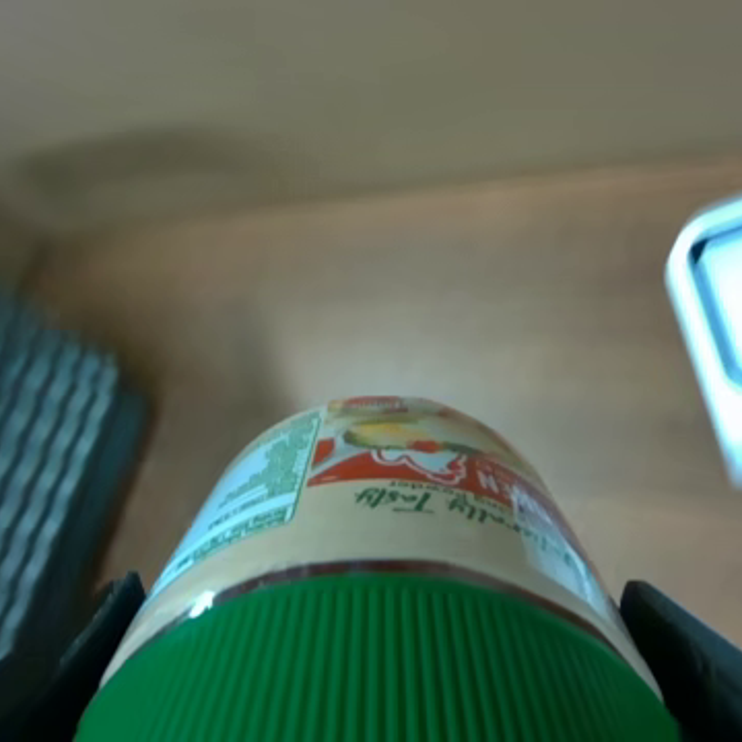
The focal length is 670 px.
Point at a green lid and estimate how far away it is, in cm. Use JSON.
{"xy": [341, 656], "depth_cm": 5.9}
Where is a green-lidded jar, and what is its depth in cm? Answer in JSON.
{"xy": [378, 606], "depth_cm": 6.3}
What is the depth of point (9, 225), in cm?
82.0
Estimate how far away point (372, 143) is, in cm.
53.4
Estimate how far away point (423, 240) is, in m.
0.533
